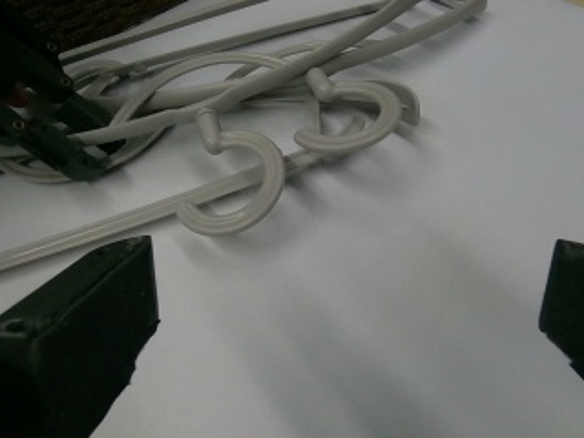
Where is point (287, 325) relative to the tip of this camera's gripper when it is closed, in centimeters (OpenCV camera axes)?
(-1.5, 4.6, 8.3)

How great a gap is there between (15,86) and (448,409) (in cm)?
29.1

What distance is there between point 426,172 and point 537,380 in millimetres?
124

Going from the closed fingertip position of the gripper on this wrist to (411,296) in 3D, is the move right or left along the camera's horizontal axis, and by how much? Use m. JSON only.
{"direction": "right", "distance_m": 0.046}

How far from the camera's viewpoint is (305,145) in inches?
8.53

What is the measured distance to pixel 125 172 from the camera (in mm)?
267

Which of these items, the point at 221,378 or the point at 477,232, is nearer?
the point at 221,378

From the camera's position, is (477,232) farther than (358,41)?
No

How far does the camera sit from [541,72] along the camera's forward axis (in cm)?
27.6

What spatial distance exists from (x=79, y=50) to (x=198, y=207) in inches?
8.29

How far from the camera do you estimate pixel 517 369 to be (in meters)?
0.170

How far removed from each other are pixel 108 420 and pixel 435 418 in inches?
5.65

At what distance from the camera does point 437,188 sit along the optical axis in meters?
0.230

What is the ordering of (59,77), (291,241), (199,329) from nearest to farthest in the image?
(199,329) → (291,241) → (59,77)

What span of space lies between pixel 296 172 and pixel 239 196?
0.125 feet

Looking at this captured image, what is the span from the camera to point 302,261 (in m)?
0.213

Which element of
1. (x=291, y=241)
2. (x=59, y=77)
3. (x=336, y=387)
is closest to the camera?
(x=336, y=387)

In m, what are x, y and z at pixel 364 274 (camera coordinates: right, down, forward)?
(0.038, 0.029, 0.205)

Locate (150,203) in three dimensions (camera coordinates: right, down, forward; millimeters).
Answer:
(-85, -9, 243)

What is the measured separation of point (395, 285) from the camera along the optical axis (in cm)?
19.9

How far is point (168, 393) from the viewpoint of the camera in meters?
0.184

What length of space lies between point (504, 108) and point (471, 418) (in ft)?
0.649

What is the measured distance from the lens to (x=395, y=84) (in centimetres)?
24.6

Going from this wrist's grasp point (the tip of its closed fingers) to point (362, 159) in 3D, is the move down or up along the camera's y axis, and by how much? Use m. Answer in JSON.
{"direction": "up", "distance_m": 0.044}

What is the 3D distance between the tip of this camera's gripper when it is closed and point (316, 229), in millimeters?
112

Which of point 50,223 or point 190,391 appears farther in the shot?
point 50,223

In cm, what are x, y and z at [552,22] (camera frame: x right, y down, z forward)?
(20.8, -15.7, 30.6)
